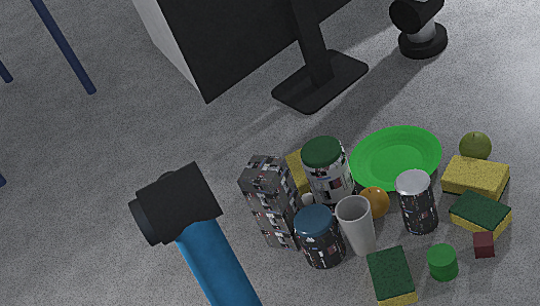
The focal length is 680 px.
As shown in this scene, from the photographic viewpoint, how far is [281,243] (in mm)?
1352

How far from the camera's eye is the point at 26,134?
1.990 metres

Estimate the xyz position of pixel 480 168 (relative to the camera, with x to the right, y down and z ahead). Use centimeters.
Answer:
(41.1, 3.1, 130.7)

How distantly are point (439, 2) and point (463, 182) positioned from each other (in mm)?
536

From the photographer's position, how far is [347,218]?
1280mm

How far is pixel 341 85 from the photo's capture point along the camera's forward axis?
1.689 metres

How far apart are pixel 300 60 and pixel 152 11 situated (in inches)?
16.02

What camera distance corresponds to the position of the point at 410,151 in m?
1.453

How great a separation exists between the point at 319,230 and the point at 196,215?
40.2cm

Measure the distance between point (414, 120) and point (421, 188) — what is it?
0.355m

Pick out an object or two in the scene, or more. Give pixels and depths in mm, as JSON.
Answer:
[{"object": "sponge", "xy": [391, 278], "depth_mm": 1184}, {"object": "monitor", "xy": [262, 5], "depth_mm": 1540}]

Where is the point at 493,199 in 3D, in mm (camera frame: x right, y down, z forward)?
(426, 89, 1275)

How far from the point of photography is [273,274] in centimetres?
132.6

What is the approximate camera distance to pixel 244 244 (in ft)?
4.620

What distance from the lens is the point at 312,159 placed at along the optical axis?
131.6 cm
